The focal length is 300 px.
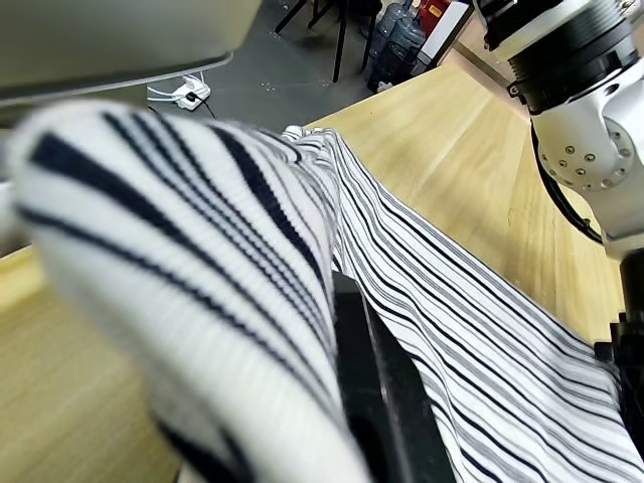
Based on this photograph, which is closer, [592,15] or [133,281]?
[133,281]

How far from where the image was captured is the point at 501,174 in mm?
371

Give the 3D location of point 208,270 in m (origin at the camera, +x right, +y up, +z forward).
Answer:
(-0.029, -0.003, 0.078)

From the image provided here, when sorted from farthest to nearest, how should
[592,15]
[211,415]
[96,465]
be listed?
1. [592,15]
2. [96,465]
3. [211,415]

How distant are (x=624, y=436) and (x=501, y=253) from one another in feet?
0.473

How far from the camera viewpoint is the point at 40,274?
0.332ft

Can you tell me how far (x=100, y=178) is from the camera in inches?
3.06

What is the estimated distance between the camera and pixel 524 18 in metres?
0.167

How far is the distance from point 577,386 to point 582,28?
0.203 m

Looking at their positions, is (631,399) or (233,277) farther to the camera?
(631,399)

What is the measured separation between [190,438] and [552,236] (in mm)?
382

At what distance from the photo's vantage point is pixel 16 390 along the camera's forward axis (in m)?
0.088

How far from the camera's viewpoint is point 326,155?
0.672 feet

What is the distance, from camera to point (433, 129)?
0.372 metres

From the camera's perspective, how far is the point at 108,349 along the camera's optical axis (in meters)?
0.099

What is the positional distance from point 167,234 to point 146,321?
0.071ft

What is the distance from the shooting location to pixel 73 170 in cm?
7.8

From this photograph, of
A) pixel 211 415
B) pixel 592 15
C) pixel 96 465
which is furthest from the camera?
pixel 592 15

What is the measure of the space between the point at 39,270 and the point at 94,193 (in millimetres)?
48

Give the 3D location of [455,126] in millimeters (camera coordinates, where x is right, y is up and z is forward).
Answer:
(179, 178, 409)

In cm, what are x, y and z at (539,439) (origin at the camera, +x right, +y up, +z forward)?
(11.3, -9.3, 15.7)

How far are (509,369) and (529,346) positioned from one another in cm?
3.3
